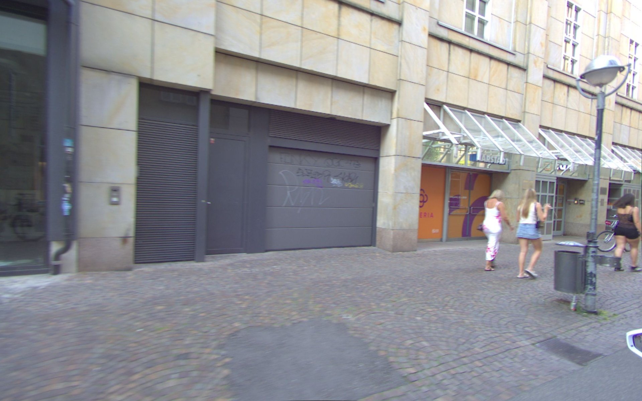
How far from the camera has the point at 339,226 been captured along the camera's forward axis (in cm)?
842

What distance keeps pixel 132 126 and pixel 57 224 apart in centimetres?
188

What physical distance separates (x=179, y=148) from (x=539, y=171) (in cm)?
1202

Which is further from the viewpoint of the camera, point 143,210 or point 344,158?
point 344,158

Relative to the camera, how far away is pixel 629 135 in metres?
14.8

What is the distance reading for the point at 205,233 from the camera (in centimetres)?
672

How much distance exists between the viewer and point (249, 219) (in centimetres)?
715

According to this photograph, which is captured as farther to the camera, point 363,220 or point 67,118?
point 363,220

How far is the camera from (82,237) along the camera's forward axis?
5.19 metres

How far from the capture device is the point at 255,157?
7.13 metres

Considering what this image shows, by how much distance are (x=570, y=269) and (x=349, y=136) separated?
5.16m

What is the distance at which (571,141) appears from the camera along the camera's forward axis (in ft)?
42.6

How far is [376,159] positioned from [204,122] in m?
4.29

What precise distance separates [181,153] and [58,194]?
193 cm

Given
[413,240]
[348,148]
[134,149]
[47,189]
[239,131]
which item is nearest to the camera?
[47,189]

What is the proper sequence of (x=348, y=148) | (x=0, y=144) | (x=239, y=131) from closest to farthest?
(x=239, y=131), (x=348, y=148), (x=0, y=144)

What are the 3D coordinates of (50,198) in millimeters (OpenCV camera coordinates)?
(-4022, -60, 4848)

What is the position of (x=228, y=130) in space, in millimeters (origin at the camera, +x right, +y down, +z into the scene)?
(-1954, -1447, 6802)

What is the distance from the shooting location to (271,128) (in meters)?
7.25

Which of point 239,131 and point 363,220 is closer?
point 239,131

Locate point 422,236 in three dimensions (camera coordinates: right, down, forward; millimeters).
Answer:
(3063, 1006, 10218)

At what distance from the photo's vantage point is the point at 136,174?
580cm

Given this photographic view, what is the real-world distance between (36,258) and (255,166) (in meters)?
3.92
